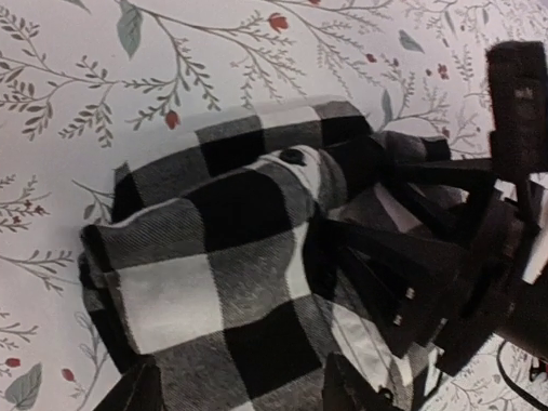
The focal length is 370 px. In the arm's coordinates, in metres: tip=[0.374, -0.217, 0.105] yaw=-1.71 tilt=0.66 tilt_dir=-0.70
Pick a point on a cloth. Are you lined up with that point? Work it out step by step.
Cloth: at (205, 277)
Where the gripper would land if it went straight down: (190, 322)
Gap right in the image ~ 0.007 m
Gap up in the image ~ 0.019 m
Image right, in the arm's axes = (cos(yaw), sin(yaw)) = (cos(-1.71), sin(-1.71)) = (-0.139, -0.990)
Image up, in the arm's axes = (-sin(yaw), cos(yaw)) = (0.990, -0.139)
Move = gap right * image right + gap up * image up = 0.007 * (-0.139, -0.990) + 0.019 * (0.990, -0.139) = (0.018, -0.010) m
Goal = tip + move = (0.374, -0.217) + (0.018, -0.010) = (0.392, -0.227) m
Distance to move = sqrt(0.018**2 + (-0.010)**2) = 0.021 m
Lined up (within 0.02 m)? 0.021 >= 0.02, so no
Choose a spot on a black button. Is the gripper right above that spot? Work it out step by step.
Black button: at (292, 157)
Where the gripper would land if it went straight down: (190, 322)
Gap right in the image ~ 0.055 m
Gap up in the image ~ 0.075 m
Image right, in the arm's axes = (cos(yaw), sin(yaw)) = (cos(-1.71), sin(-1.71)) = (-0.139, -0.990)
Image up, in the arm's axes = (-sin(yaw), cos(yaw)) = (0.990, -0.139)
Move = gap right * image right + gap up * image up = 0.055 * (-0.139, -0.990) + 0.075 * (0.990, -0.139) = (0.067, -0.065) m
Goal = tip + move = (0.374, -0.217) + (0.067, -0.065) = (0.441, -0.282) m
Distance to move = sqrt(0.067**2 + (-0.065)**2) = 0.093 m
Lined up (within 0.02 m)? 0.093 >= 0.02, so no
